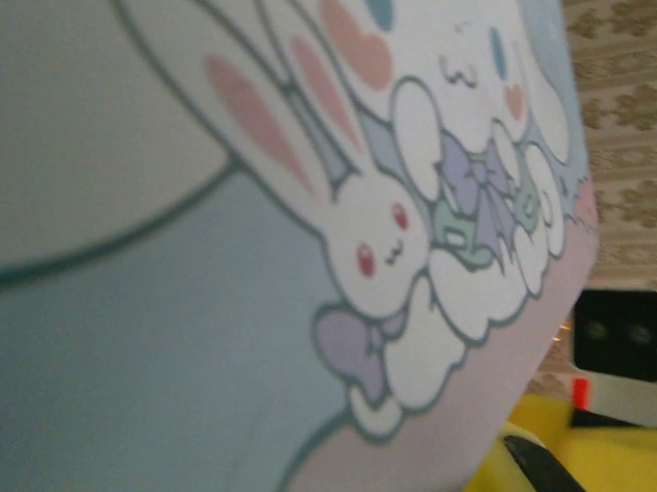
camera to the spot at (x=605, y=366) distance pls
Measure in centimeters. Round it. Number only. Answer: 19
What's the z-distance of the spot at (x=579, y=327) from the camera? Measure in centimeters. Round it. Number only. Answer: 20
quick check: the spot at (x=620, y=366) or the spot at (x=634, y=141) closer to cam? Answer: spot at (x=620, y=366)
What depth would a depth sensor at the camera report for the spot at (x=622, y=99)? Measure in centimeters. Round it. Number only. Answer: 58
